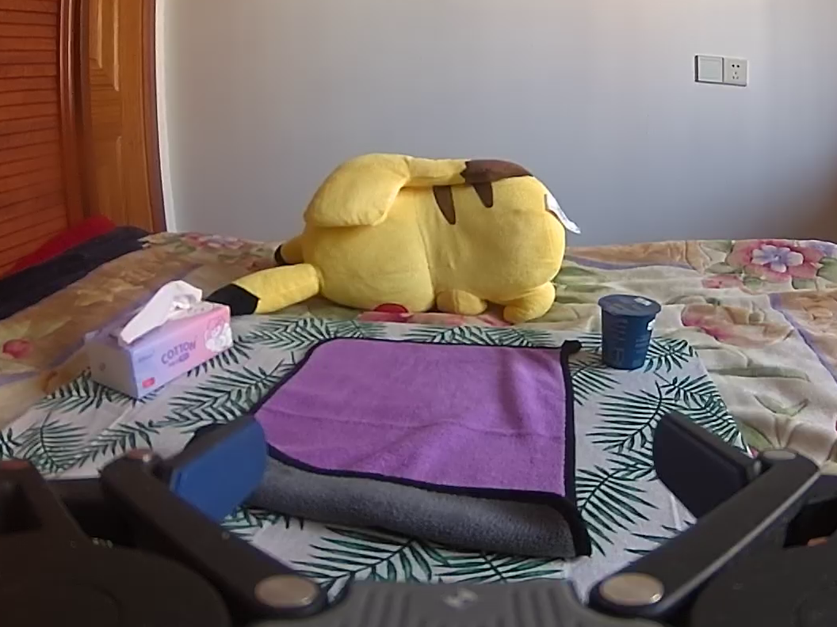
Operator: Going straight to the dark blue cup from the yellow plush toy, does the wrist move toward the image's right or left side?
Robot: Right
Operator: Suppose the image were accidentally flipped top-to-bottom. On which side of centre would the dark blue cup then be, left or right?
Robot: Right
